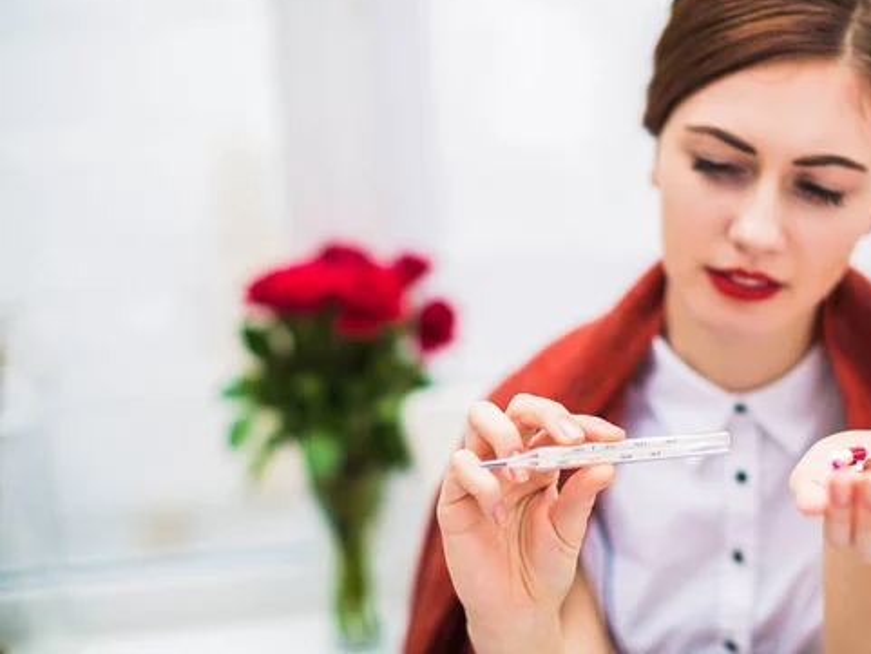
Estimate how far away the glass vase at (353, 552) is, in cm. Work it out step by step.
Edges: (349, 473), (349, 651)
Actual size ≈ 22.6 cm
Apparent size = 651 − 473 = 178 px
Focal length ≈ 880 px
Depth = focal length × actual size / apparent size = 880 × 22.6 / 178 = 111.7 cm
